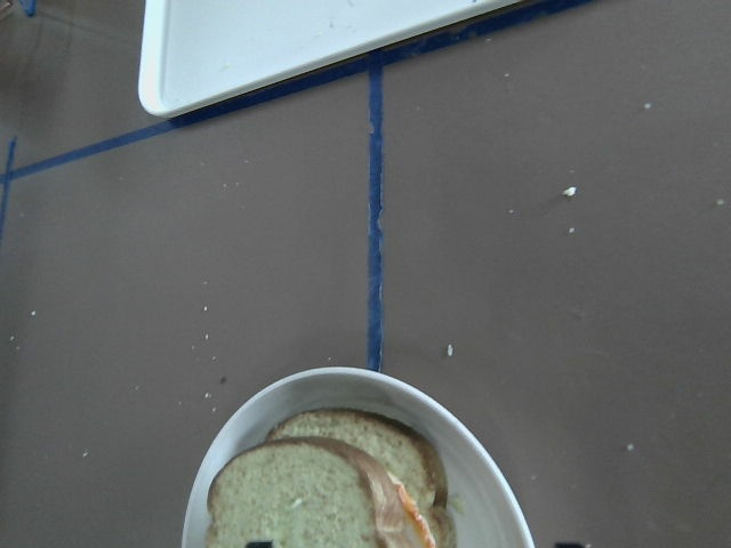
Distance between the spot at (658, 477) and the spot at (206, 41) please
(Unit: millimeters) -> 409 mm
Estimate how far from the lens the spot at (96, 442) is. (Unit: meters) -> 0.393 m
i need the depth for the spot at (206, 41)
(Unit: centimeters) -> 40.9 cm
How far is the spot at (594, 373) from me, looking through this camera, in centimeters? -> 24.4 cm
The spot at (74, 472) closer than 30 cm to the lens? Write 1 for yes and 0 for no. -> 0
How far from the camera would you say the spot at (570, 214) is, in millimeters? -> 262 mm
